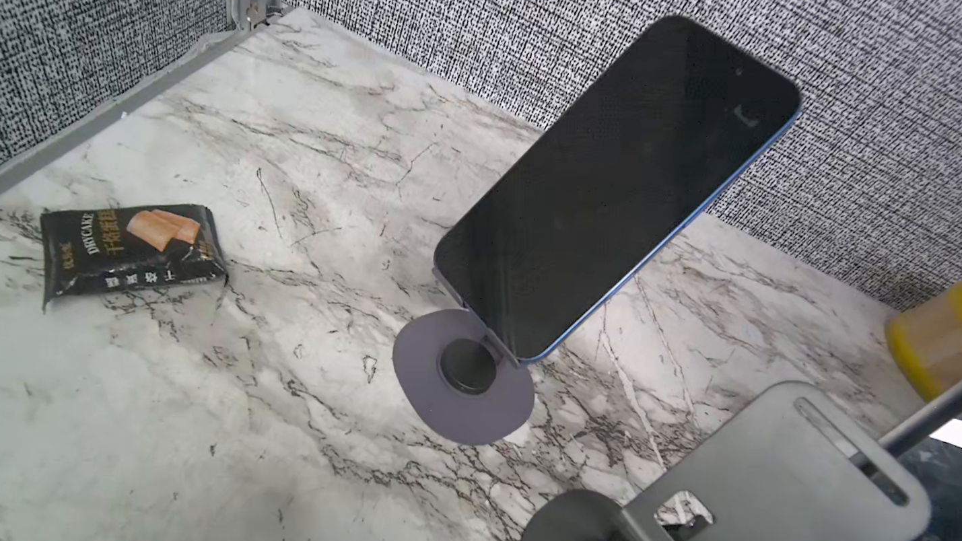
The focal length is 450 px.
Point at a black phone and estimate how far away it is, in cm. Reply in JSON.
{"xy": [684, 109], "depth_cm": 18.3}
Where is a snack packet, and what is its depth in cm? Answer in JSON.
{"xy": [142, 247], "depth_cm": 21.3}
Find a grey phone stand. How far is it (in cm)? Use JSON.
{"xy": [815, 510], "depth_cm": 14.8}
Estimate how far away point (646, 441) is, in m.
0.27
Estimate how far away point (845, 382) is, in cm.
37.2
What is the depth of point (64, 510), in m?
0.17
